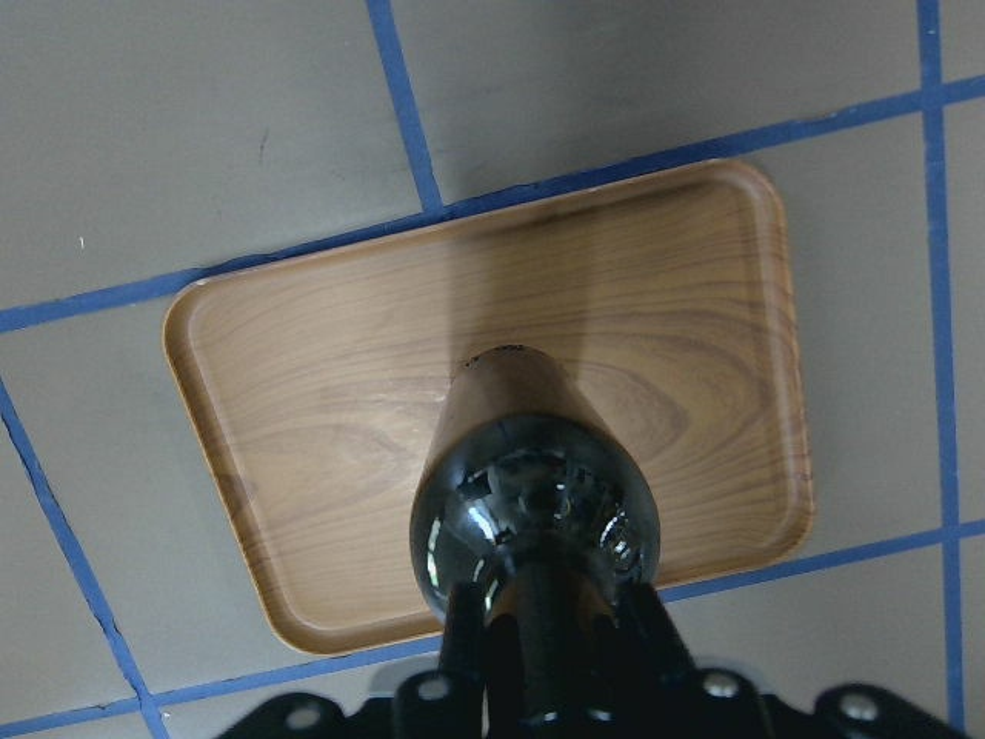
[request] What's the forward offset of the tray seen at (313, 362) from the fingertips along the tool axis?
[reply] 213 millimeters
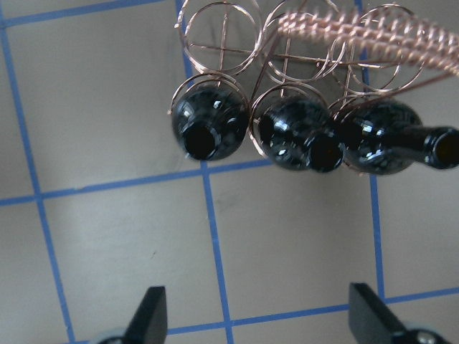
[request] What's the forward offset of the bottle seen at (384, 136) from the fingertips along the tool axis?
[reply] 139 millimeters
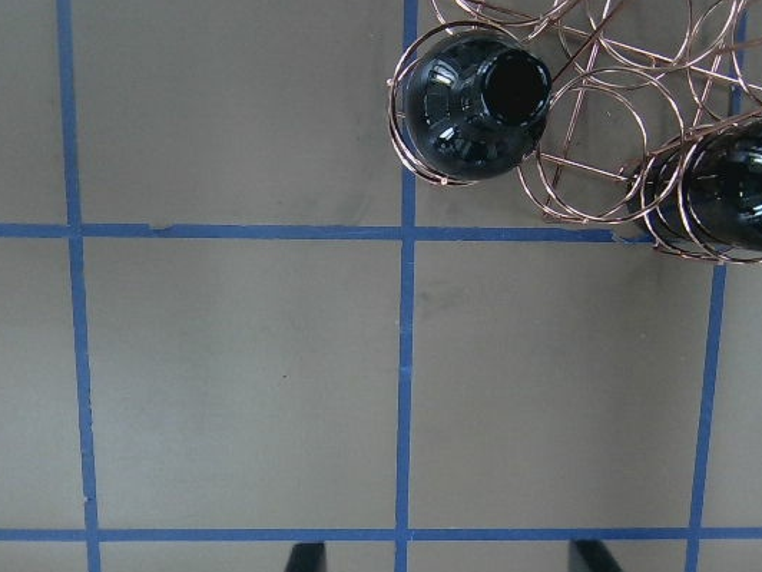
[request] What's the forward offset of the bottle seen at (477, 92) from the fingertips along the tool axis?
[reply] 95 millimeters
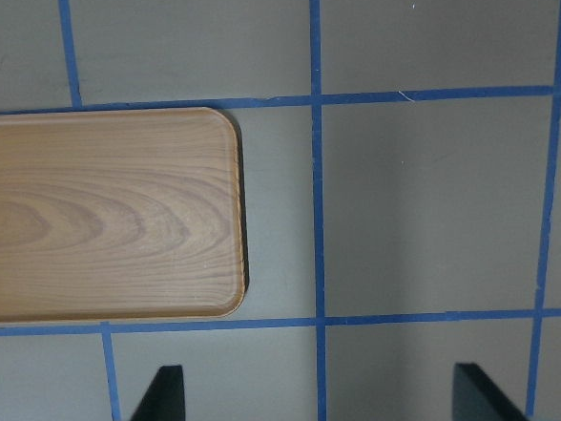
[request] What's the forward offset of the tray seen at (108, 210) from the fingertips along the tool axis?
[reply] 314 millimeters
